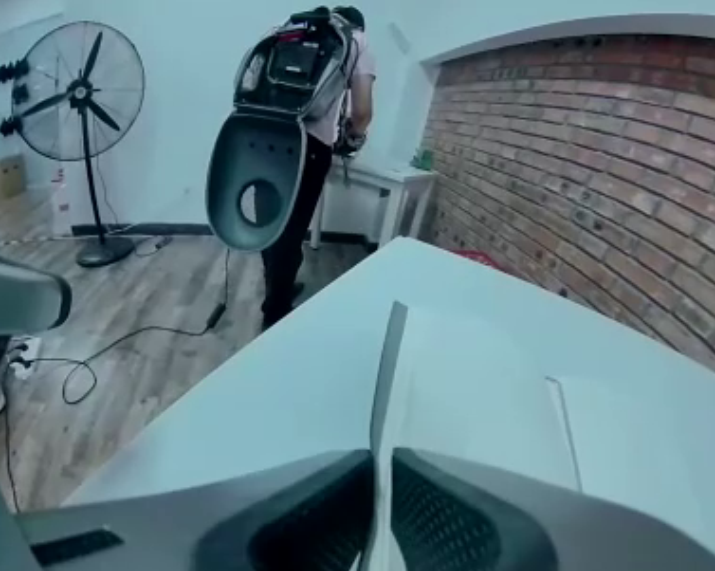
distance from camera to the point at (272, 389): 7.4 inches
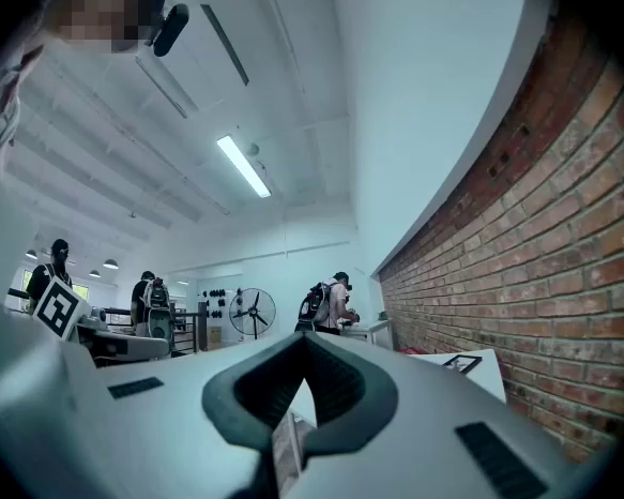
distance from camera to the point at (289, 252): 123.1 inches
